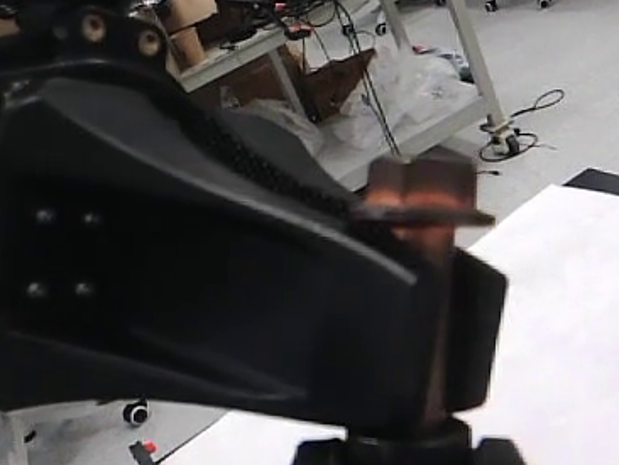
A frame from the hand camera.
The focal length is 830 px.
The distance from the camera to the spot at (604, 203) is 73 cm.
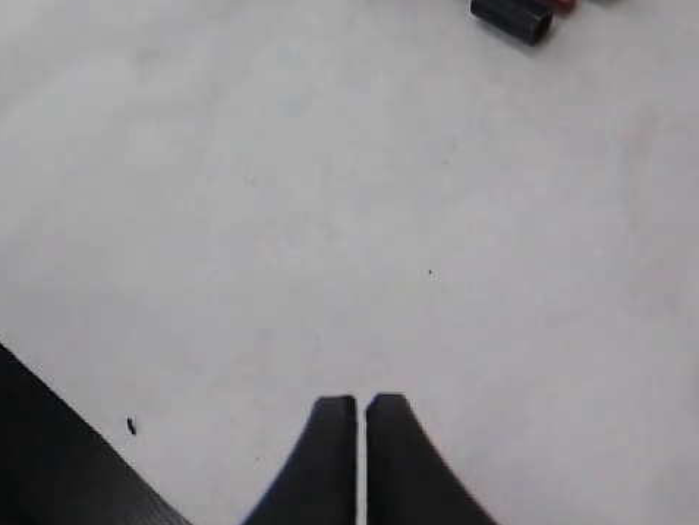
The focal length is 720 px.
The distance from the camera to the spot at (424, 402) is 30 cm.
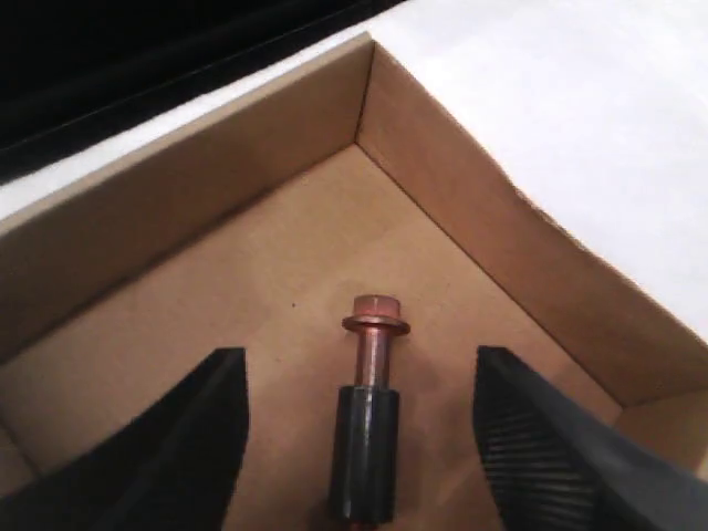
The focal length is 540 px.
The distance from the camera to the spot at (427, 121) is 17 cm.
